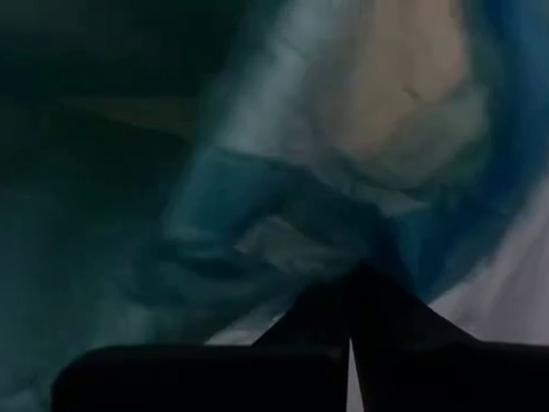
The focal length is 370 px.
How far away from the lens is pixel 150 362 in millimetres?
37

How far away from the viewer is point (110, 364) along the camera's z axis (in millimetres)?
37

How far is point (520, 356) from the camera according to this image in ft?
0.109

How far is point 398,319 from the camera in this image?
66 millimetres

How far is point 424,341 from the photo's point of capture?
0.057 m

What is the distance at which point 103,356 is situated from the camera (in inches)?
1.48

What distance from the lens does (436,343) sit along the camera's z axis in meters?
0.056

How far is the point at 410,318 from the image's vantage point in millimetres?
65
